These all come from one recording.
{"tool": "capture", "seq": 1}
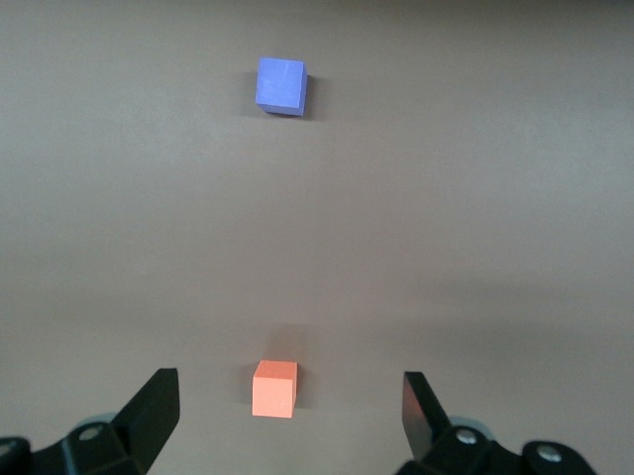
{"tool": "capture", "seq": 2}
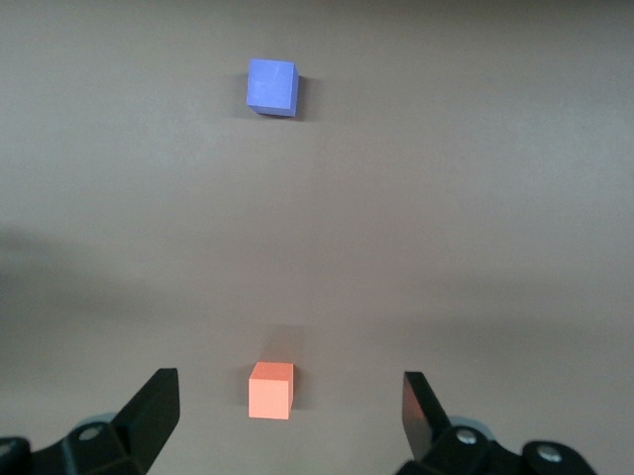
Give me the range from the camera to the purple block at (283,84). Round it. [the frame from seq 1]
Roughly 20 inches
